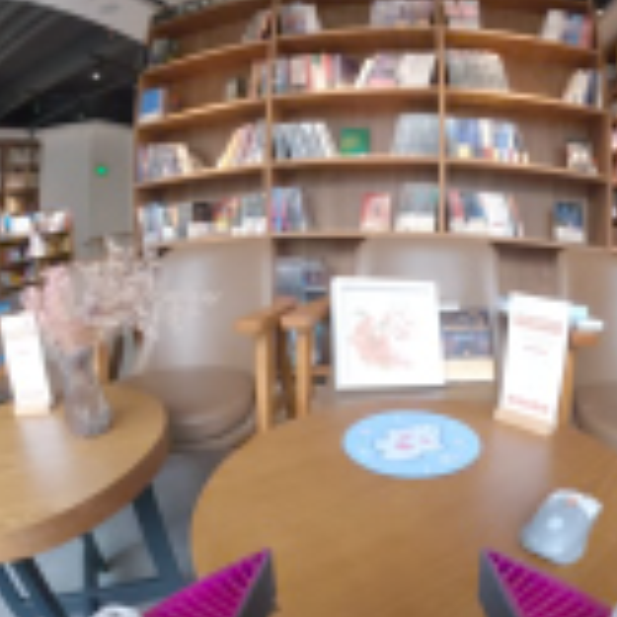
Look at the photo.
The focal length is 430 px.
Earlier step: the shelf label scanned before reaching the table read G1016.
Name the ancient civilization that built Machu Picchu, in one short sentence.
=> The Inca built Machu Picchu.
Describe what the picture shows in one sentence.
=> A gripper with magenta-lined jaws faces a round wooden table holding a blue mat, a mouse, a framed picture and a sign, with chairs and tall bookshelves behind it.
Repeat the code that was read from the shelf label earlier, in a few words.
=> It was G1016.
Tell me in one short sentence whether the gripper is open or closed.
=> The gripper is open.
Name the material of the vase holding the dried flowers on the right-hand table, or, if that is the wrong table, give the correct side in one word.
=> Left
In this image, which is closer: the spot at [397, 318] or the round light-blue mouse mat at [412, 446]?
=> round light-blue mouse mat at [412, 446]
